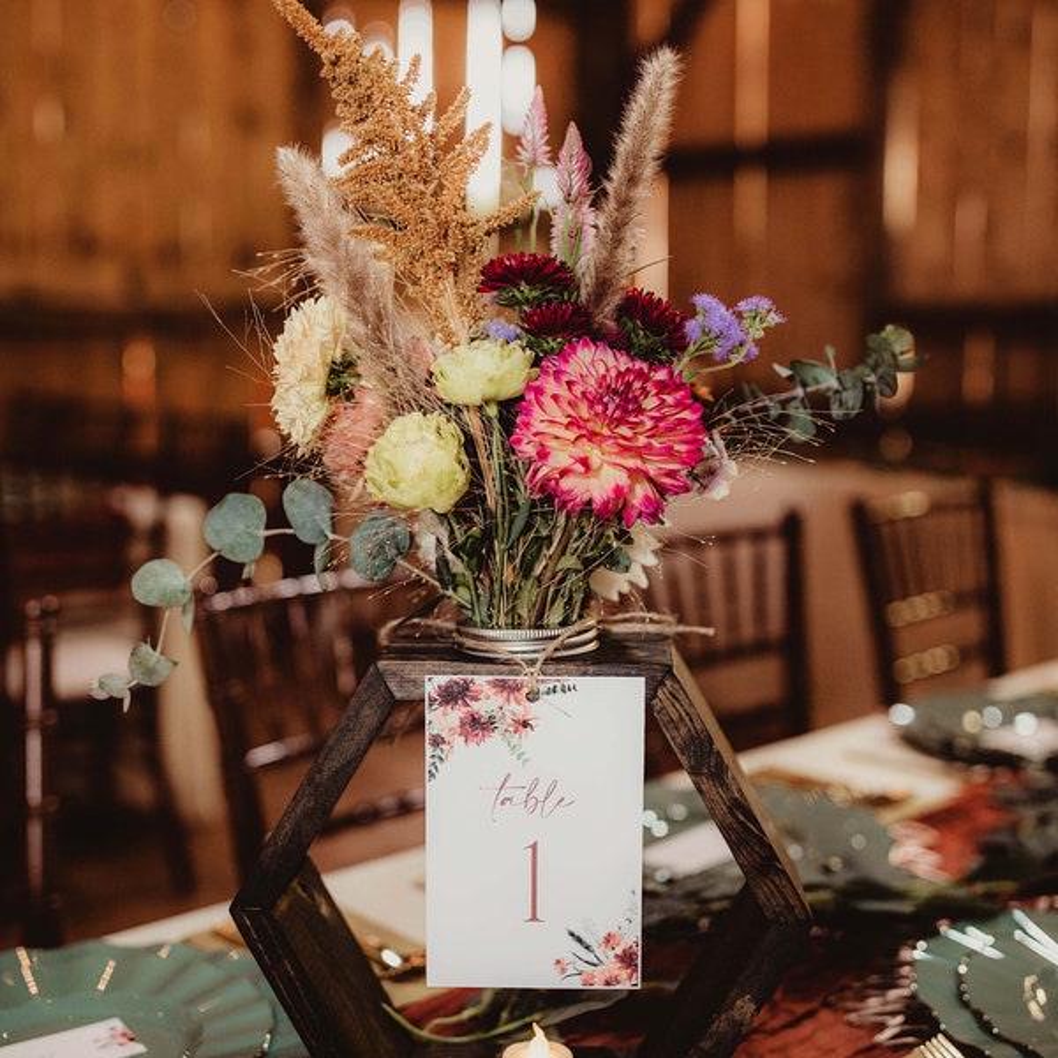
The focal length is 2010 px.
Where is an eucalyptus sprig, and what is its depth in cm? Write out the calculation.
Pixel: (244, 549)
Opposite edges: (92, 686), (388, 514)
Size in pixels = √((388 - 92)² + (686 - 514)²) = 342 px
True size ≈ 19.9 cm
Distance from the camera = focal length · true size / size in pixels = 2010 · 19.9 / 342 = 117.0 cm
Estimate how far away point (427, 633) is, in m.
1.224
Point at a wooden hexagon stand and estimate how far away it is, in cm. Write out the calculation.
Pixel: (348, 976)
Opposite edges: (237, 896), (787, 859)
Size in pixels = √((787 - 237)² + (896 - 859)²) = 551 px
True size ≈ 32.4 cm
Distance from the camera = focal length · true size / size in pixels = 2010 · 32.4 / 551 = 118.2 cm
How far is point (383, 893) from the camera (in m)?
1.522
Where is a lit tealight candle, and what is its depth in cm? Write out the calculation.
Pixel: (538, 1048)
Opposite edges: (505, 1050), (568, 1048)
Size in pixels = √((568 - 505)² + (1050 - 1048)²) = 63 px
True size ≈ 3.6 cm
Distance from the camera = focal length · true size / size in pixels = 2010 · 3.6 / 63 = 114.9 cm
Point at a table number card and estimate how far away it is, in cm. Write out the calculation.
Pixel: (533, 831)
Opposite edges: (533, 683), (533, 986)
Size in pixels = 986 - 683 = 303 px
True size ≈ 17.6 cm
Distance from the camera = focal length · true size / size in pixels = 2010 · 17.6 / 303 = 116.8 cm
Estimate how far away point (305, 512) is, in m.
1.164
